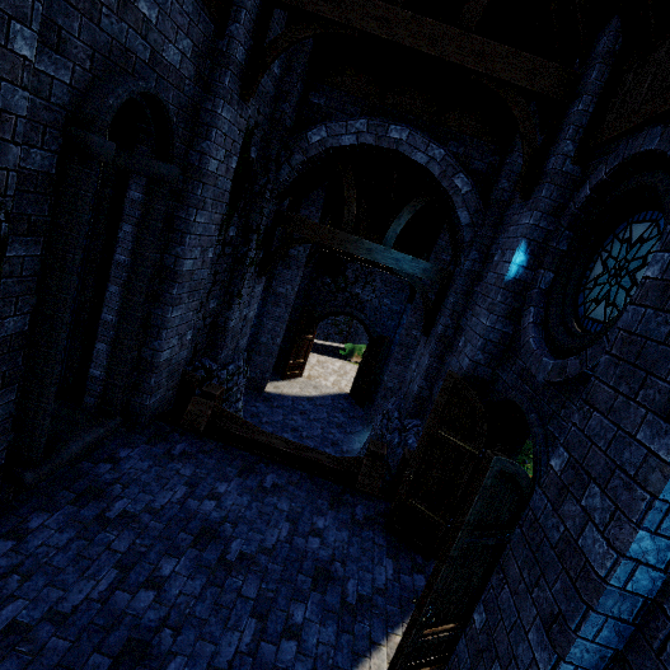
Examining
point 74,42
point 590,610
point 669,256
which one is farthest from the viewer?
point 74,42

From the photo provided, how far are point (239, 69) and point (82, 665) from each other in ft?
22.2

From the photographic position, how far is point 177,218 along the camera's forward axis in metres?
5.92

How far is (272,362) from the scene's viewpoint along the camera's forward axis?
16.4m

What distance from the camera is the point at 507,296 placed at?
18.3 feet

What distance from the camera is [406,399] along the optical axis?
9.83 meters

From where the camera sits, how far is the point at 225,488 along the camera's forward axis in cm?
598

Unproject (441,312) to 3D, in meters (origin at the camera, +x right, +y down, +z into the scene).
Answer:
(2.48, -0.53, 9.22)

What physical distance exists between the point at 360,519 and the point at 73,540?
12.1 ft

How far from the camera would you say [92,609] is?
12.8 feet

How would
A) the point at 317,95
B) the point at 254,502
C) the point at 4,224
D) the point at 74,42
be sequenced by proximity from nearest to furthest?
1. the point at 4,224
2. the point at 74,42
3. the point at 254,502
4. the point at 317,95

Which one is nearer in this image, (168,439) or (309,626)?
(309,626)

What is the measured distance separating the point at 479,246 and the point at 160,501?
7.17 meters

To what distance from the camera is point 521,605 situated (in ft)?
9.08

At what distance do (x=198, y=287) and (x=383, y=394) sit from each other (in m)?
10.3

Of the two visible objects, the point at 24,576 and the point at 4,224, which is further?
the point at 24,576

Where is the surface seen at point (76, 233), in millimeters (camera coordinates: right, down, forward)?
(-2389, -950, 3909)

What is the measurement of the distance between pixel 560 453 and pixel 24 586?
483 centimetres

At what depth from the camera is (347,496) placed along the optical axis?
22.0 ft

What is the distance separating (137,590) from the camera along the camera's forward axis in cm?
418

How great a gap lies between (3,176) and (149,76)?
2.23 metres

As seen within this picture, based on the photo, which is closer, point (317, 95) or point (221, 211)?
point (221, 211)

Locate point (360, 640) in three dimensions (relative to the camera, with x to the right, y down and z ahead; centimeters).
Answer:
(29, 326, 437)
